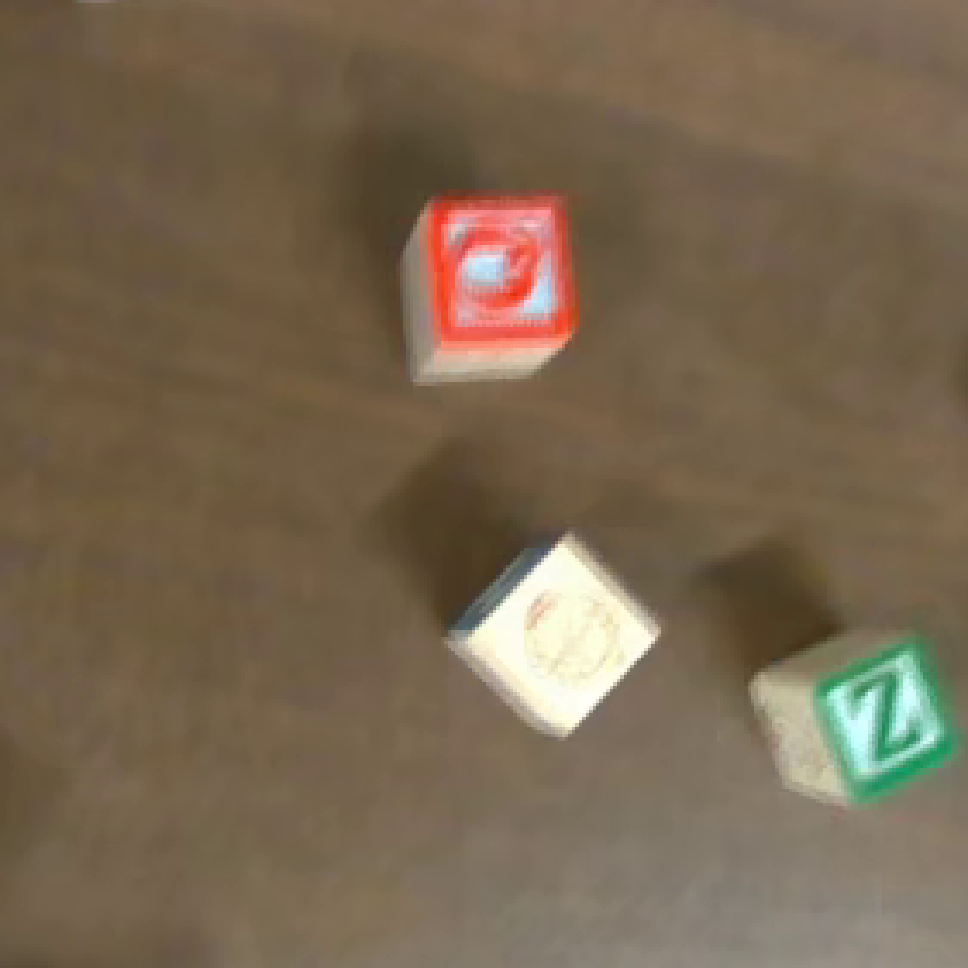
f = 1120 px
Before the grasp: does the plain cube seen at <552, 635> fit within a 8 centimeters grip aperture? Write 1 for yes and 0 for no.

1

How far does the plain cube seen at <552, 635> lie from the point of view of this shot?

Approx. 23.9 centimeters.

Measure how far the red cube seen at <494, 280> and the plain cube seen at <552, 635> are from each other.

Approx. 7.6 centimeters.

